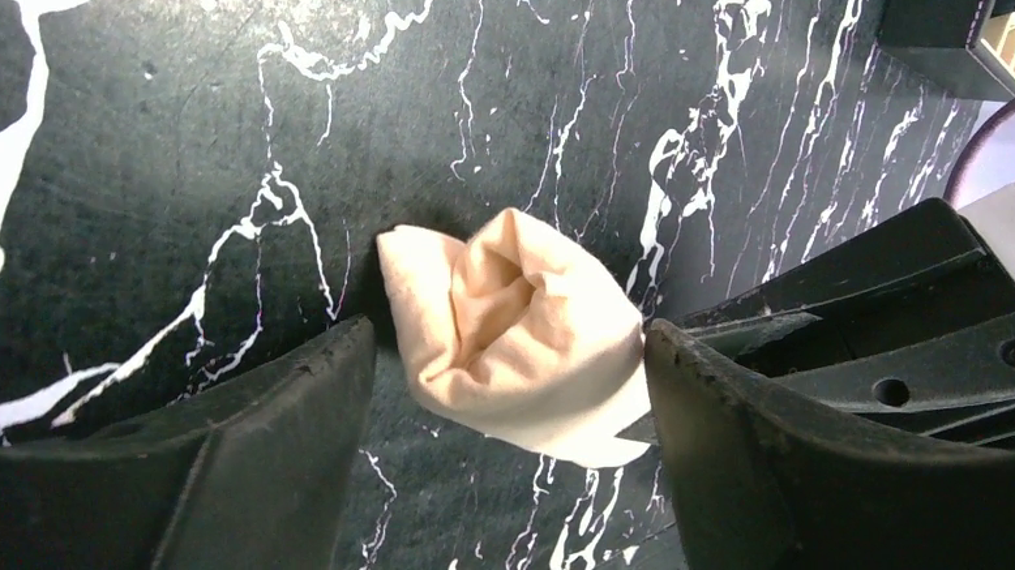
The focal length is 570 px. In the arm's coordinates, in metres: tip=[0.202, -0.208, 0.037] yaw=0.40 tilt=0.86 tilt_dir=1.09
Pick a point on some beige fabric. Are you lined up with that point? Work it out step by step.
Beige fabric: at (515, 316)
Going straight down, the gripper lands at: (506, 329)
Offset right in the picture ≈ 0.002 m
Offset up in the picture ≈ 0.005 m
Picture right, in the arm's axes = (cos(yaw), sin(yaw)) = (cos(0.40), sin(0.40)) = (0.921, 0.389)
Picture up, in the arm's axes = (-sin(yaw), cos(yaw)) = (-0.389, 0.921)
Move = offset right * picture right + offset up * picture up = 0.002 * (0.921, 0.389) + 0.005 * (-0.389, 0.921) = (0.000, 0.005) m
Target = tip + move = (0.202, -0.208) + (0.000, 0.005) = (0.202, -0.203) m
Length of the move = sqrt(0.000^2 + 0.005^2) = 0.005 m
Lined up (within 0.02 m)? 0.005 < 0.02, so yes
